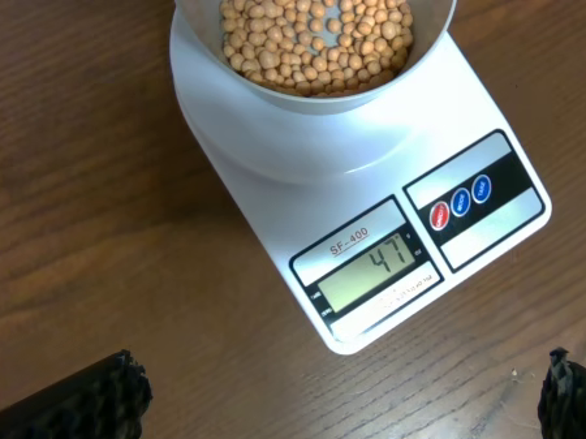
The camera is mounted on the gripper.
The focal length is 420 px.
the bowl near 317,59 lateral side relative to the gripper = Left
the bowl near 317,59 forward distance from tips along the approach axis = 14 cm
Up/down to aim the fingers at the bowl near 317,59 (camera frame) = Up
